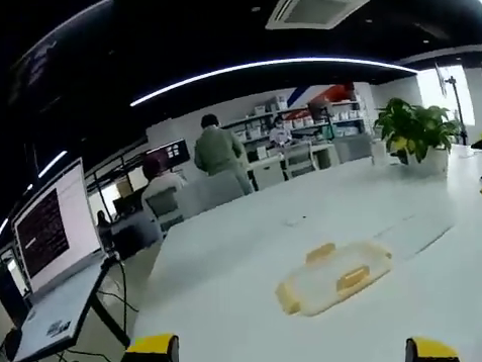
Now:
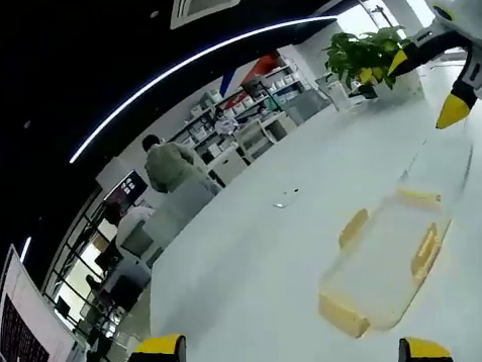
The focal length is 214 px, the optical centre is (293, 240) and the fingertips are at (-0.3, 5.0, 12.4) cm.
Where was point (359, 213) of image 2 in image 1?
[327, 245]
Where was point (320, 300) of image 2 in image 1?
[279, 286]
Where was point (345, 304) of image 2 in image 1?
[291, 293]
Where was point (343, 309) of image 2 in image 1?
[288, 295]
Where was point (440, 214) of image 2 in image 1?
[382, 265]
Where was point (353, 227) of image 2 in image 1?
[320, 252]
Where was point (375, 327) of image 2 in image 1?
[302, 312]
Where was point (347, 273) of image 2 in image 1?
[303, 278]
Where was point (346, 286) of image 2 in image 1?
[298, 284]
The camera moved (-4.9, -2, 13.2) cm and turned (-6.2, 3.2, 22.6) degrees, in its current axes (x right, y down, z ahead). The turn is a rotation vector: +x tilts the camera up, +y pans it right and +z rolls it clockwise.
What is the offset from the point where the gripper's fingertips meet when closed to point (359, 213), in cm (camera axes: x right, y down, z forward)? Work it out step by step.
In image 1: (327, 245)
Lens distortion: small
Corrected for the turn = (327, 245) rotated by (6.2, -3.2, -22.6) degrees = (310, 211)
Disparity in x = 310 - 359 = -49 px
Pixels from centre = 310 - 293 = 17 px
Depth = (focal length · move right - pixels from centre · move ahead) / disparity = (214 · (-4.9) - 17 · 13.2) / (-49) = (-1048.6 - 224.4) / (-49) = -1273 / (-49) = 26.0 cm
Right of the camera ≈ 8.3 cm
Down from the camera ≈ -3.3 cm
From the fingertips = (right, down, depth) - fingertips = (8.3, -3.3, 26.0) - (-0.3, 5.0, 12.4) = (8.6, -8.3, 13.6) cm
Between the fingers? no
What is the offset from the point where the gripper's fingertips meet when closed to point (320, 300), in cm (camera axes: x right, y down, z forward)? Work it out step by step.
In image 1: (279, 286)
Lens distortion: small
Corrected for the turn = (279, 286) rotated by (6.2, -3.2, -22.6) degrees = (282, 267)
Disparity in x = 282 - 320 = -38 px
Pixels from centre = 282 - 293 = -11 px
Depth = (focal length · move right - pixels from centre · move ahead) / disparity = (214 · (-4.9) - (-11) · 13.2) / (-38) = (-1048.6 - (-145.2)) / (-38) = -903.4 / (-38) = 23.8 cm
Right of the camera ≈ 3.2 cm
Down from the camera ≈ 6.9 cm
From the fingertips = (right, down, depth) - fingertips = (3.2, 6.9, 23.8) - (-0.3, 5.0, 12.4) = (3.5, 1.9, 11.4) cm
Between the fingers? no
